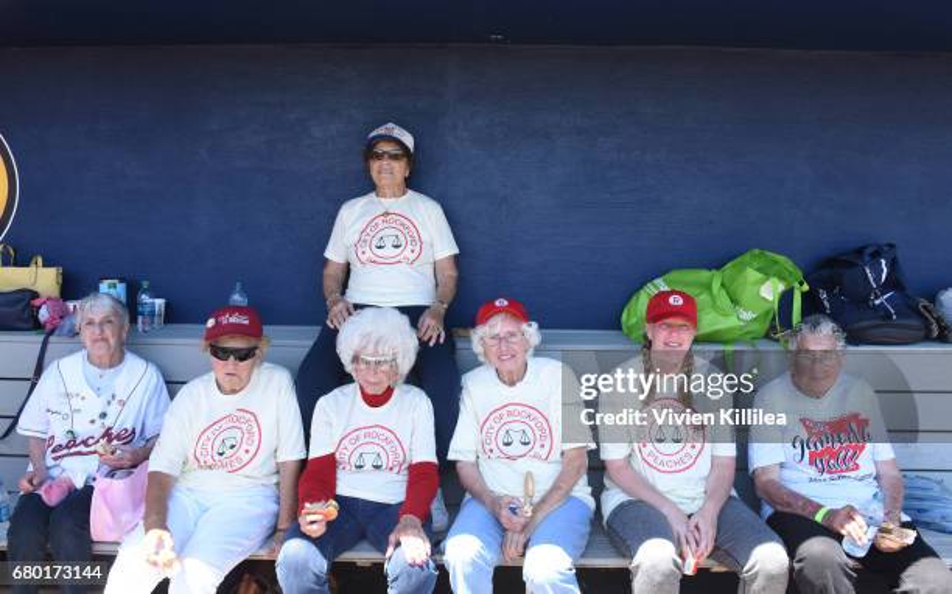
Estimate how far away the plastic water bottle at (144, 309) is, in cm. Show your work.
Edges: (145, 280), (145, 332)
Physical span ≈ 24.3 cm
Apparent span = 332 - 280 = 52 px
Focal length ≈ 860 px
Distance = focal length · physical span / apparent span = 860 · 24.3 / 52 = 401.9 cm
